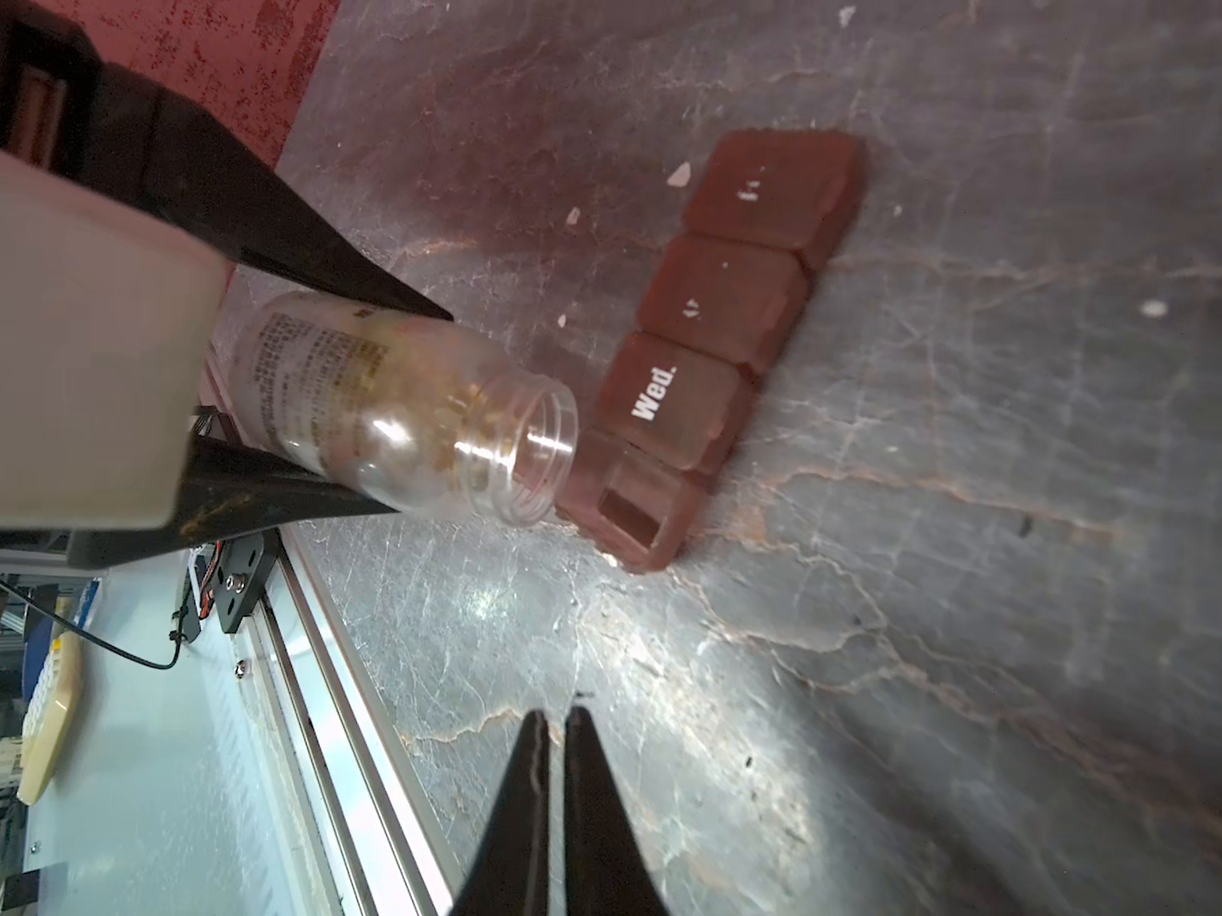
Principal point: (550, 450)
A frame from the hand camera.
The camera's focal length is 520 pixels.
Can you work out the 3D position of the white bottle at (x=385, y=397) relative to the camera? Please use x right, y down, z forward and give the numbers in centimeters. -> (-3.9, -1.1, 12.3)
